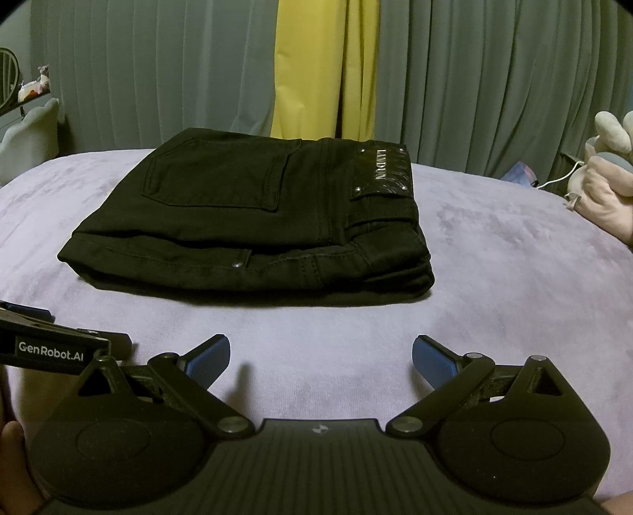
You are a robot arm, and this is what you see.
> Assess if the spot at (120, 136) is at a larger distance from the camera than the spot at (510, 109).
Yes.
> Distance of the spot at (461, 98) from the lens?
It's about 927 mm away.
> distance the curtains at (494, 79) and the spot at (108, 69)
It comes to 1731 mm.
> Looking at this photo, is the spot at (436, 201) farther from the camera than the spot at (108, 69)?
No.
